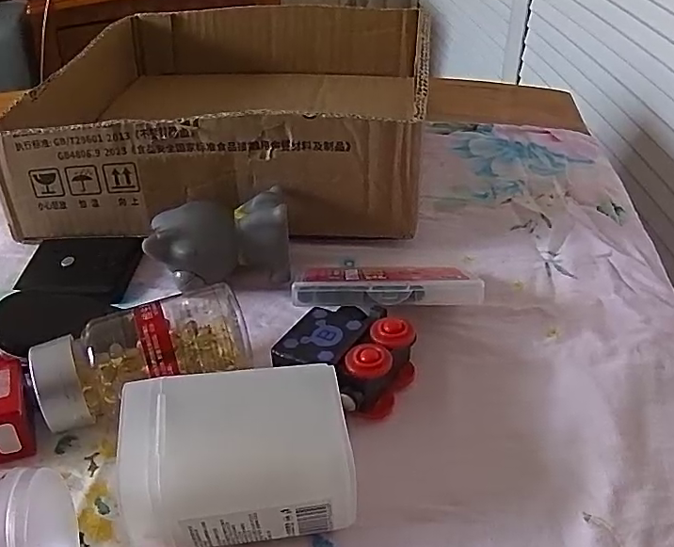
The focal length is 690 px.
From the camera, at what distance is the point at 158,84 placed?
572mm

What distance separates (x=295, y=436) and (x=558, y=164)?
319 millimetres

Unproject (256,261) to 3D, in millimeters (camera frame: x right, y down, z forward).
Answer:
(-41, -7, 360)

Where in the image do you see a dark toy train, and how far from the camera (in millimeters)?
(350, 353), 291 millimeters

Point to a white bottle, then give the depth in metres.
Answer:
[232, 456], 0.232 metres

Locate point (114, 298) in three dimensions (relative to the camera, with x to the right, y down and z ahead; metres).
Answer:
(-0.119, 0.011, 0.363)

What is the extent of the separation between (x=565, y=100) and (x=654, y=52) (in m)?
0.110

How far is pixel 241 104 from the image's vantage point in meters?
0.536

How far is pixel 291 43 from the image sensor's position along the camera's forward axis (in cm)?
57.0

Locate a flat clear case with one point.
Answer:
(387,286)

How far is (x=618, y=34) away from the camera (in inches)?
25.60

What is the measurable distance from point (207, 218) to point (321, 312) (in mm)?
83

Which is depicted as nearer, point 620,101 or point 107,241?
point 107,241

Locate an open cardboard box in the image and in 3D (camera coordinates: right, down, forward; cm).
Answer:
(208,170), at (-6.9, -5.7, 37.5)

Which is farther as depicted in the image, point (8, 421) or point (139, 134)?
point (139, 134)

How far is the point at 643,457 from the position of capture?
270 millimetres

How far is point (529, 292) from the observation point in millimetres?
362

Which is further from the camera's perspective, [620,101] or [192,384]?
[620,101]

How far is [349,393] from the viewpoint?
286 mm

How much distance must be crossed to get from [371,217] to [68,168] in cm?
17.4

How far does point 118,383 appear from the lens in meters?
0.275
